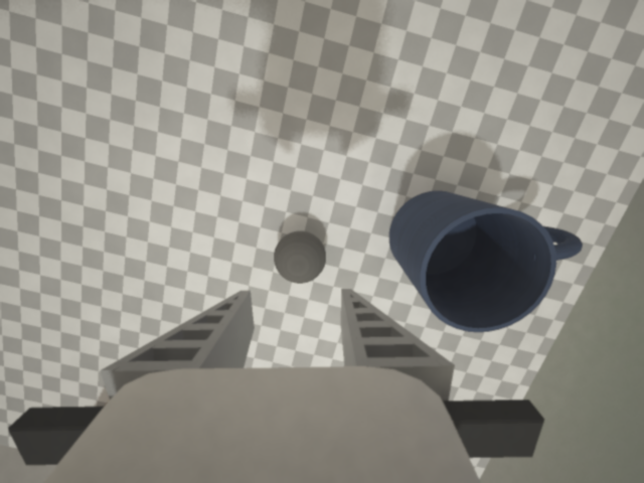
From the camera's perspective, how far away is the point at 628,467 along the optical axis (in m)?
1.535

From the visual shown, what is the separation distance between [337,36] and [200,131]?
12.6 centimetres

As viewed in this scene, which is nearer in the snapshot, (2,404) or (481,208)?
(481,208)

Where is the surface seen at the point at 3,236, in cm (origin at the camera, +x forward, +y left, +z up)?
(25.9, 28.4, 0.4)

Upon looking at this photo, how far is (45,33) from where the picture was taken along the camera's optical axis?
21.5 centimetres

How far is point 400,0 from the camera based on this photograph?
0.206m

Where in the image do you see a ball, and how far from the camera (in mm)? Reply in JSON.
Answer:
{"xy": [300, 257], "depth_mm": 215}

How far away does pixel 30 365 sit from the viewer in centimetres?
29.6

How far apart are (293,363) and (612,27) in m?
0.372

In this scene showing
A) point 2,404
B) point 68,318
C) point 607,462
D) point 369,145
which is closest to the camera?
point 369,145

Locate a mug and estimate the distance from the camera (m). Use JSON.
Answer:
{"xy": [476, 259], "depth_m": 0.239}

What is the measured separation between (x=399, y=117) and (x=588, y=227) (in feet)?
0.617

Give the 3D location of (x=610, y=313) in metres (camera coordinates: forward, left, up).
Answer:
(1.294, -1.283, -0.320)

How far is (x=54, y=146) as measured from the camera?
23.7 centimetres

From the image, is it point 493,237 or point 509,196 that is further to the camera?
point 509,196

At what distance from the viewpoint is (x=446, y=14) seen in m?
0.208

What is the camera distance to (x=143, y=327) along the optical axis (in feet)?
0.924

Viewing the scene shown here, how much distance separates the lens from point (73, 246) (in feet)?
0.854

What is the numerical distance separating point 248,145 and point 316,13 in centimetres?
10.6
